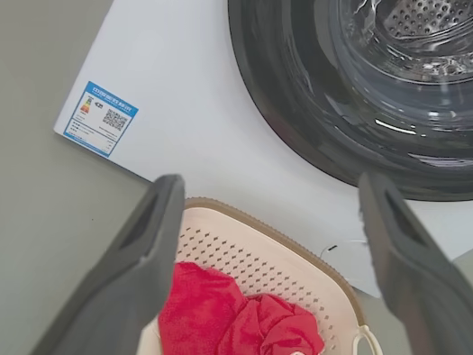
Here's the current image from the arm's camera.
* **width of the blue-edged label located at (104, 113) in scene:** 6.6 cm
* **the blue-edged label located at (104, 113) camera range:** 57.4 cm
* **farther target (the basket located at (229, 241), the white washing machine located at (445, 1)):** The basket
